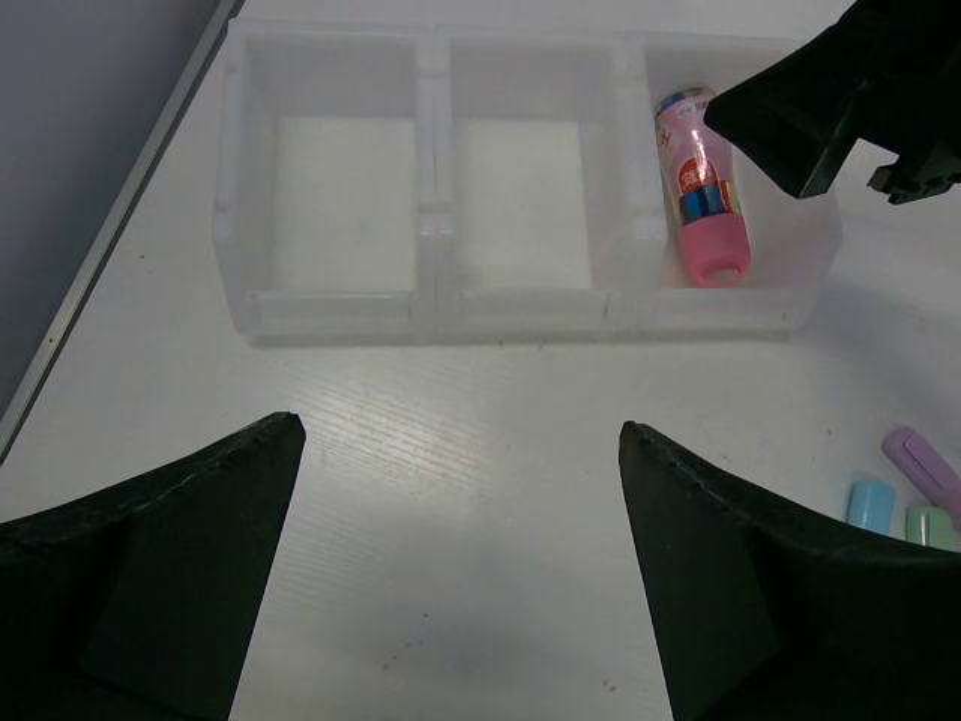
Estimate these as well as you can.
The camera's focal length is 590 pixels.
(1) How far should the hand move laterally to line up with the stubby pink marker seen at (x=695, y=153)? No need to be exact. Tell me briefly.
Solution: From here, 147 mm to the right.
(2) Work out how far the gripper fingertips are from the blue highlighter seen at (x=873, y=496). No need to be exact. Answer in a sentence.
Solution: It measures 355 mm.
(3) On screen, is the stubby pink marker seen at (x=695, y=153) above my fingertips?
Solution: Yes.
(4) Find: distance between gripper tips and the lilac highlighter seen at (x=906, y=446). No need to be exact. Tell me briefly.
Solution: Looks like 375 mm.
